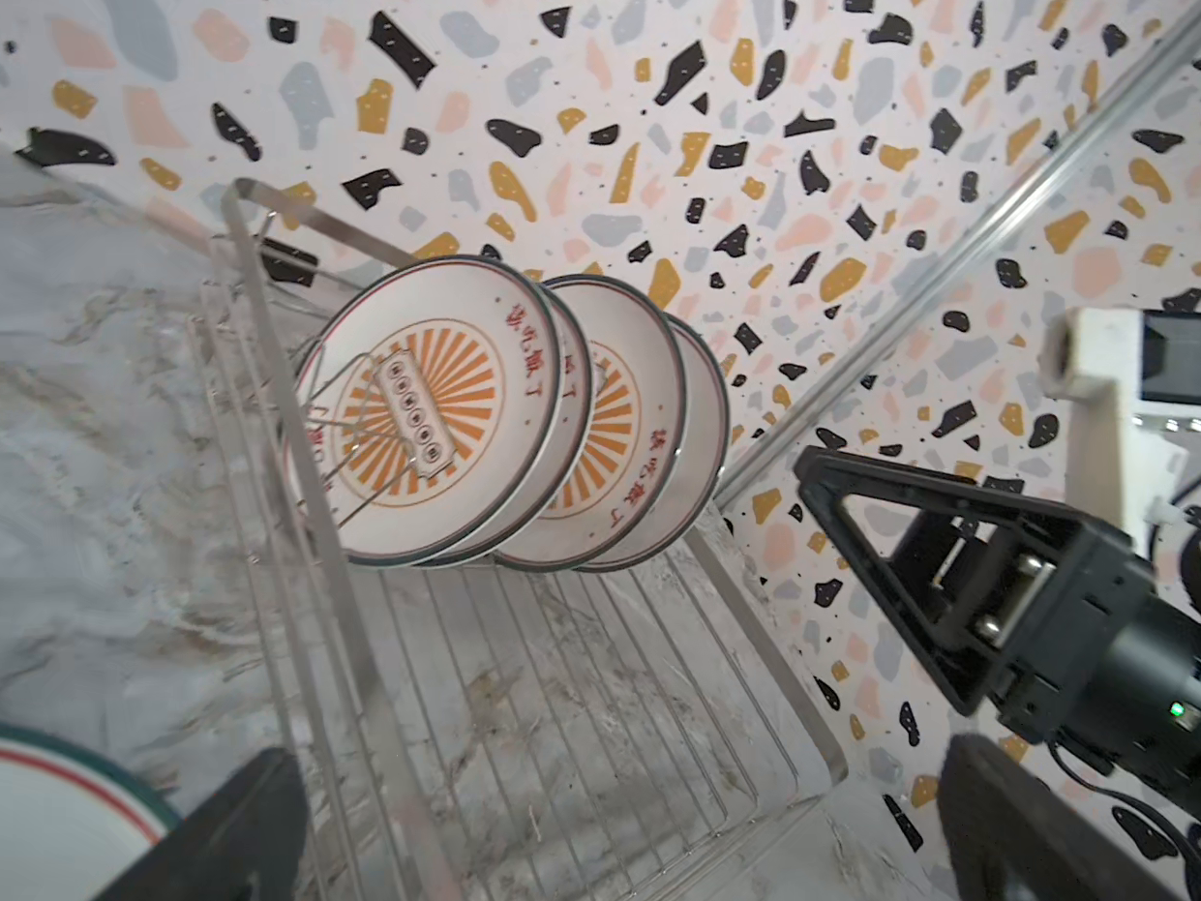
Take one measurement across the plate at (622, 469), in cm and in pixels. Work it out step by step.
True size ≈ 18.0 cm
Edge pixels: (575, 564), (628, 285)
Apparent size = √((628 - 575)² + (564 - 285)²) = 284 px
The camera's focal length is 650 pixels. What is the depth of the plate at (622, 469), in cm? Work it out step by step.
Depth = focal length × true size / apparent size = 650 × 18.0 / 284 = 41.2 cm
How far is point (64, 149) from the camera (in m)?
0.46
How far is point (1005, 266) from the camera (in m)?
0.85
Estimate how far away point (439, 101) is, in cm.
53.3
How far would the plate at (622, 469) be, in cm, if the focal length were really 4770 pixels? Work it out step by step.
Depth = focal length × true size / apparent size = 4770 × 18.0 / 284 = 302.3 cm
